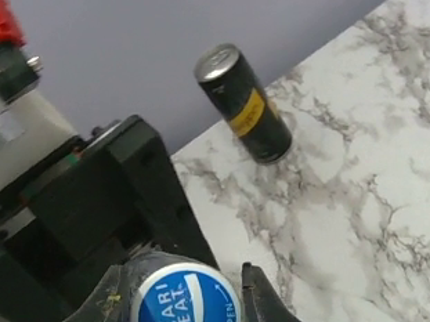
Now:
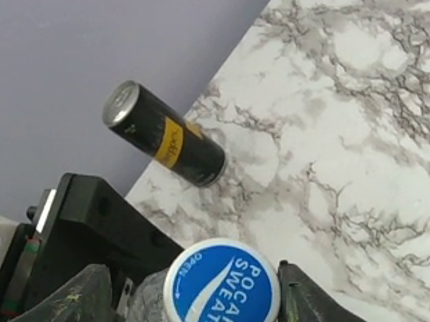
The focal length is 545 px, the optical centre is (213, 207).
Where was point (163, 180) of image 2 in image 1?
[224, 145]
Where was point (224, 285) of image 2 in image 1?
moved
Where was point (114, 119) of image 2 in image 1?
[205, 75]
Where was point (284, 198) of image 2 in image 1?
[339, 199]
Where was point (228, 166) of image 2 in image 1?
[292, 152]
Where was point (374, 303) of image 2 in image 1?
[400, 321]
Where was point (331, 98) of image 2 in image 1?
[412, 120]
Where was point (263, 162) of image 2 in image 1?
[328, 159]
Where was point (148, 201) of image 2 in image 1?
[203, 159]
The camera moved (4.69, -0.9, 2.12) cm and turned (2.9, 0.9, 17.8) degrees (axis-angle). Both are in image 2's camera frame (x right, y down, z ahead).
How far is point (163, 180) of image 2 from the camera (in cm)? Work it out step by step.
Same point in image 1: (224, 145)
Lens distortion: small
With the camera's turn undone = (224, 145) rotated by (-2.9, -0.9, -17.8) degrees = (200, 173)
Disparity in x = 200 - 163 = 37 px
Pixels from centre = 200 - 213 = -13 px
Depth = (focal length * move right - pixels from centre * move ahead) / disparity = (545 * 4.69 - (-13) * 2.12) / 37 = (2556.05 - (-27.56)) / 37 = 2583.61 / 37 = 69.8 cm
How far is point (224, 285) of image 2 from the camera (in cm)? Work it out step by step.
Same point in image 1: it moved, so can't triangulate
Estimated depth ~ 13.5 cm
